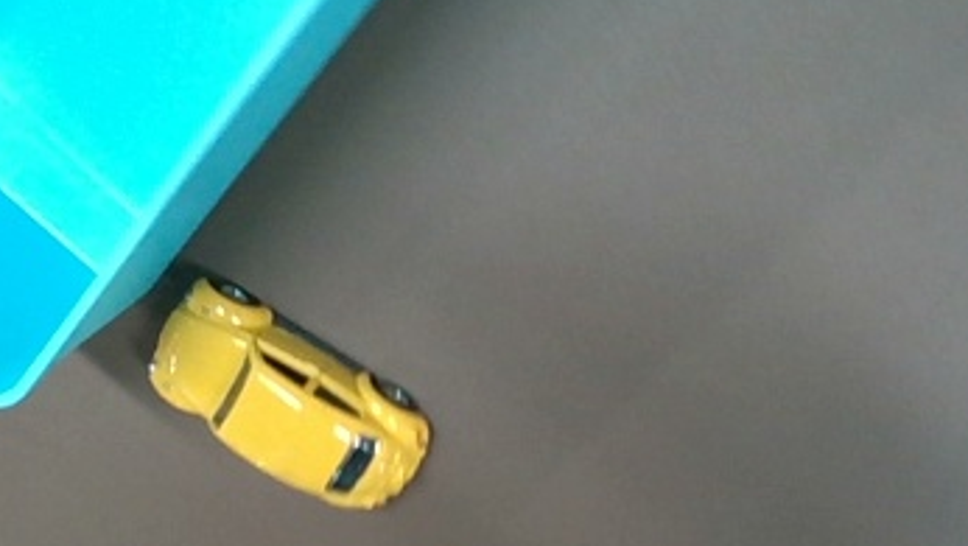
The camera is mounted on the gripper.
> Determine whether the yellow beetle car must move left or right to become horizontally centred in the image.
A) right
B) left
A)
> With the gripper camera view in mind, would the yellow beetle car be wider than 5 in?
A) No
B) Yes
A)
